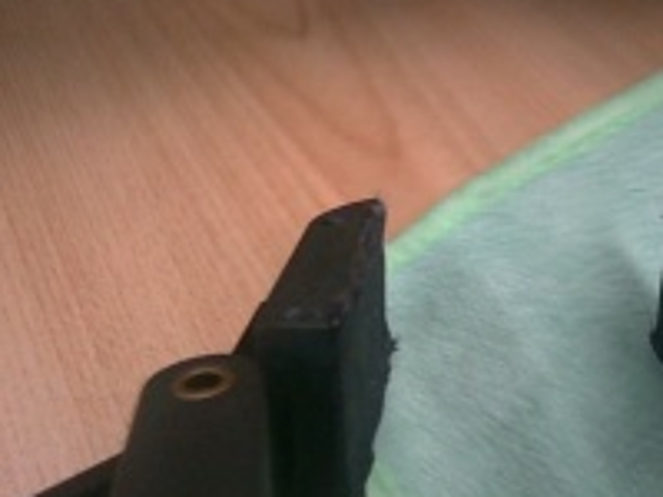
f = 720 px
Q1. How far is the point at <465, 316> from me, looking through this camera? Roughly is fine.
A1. 0.12 m

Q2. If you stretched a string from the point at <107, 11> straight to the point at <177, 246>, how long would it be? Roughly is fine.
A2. 0.07 m

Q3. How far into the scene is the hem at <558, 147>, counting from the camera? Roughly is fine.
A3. 0.13 m

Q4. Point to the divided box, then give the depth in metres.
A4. divided box not visible

